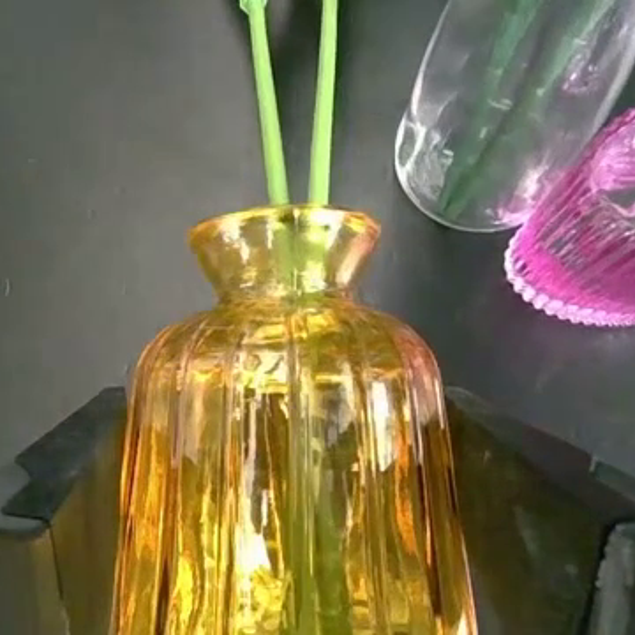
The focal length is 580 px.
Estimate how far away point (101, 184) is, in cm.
22.2
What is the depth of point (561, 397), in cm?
18.2
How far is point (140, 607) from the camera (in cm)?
7.6
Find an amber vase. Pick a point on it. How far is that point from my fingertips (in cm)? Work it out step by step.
Where the fingertips would meet: at (306, 416), depth ≈ 10.9 cm
Amber vase: at (288, 537), depth ≈ 7.2 cm
Forward = object depth - fingertip depth = 7.2 - 10.9 = -3.7 cm
Right of the fingertips ≈ -0.6 cm
Down from the fingertips ≈ 0.9 cm
Straight-line distance = sqrt(forward^2 + right^2 + down^2) = sqrt((-3.7)^2 + (-0.6)^2 + 0.9^2) = 3.9 cm
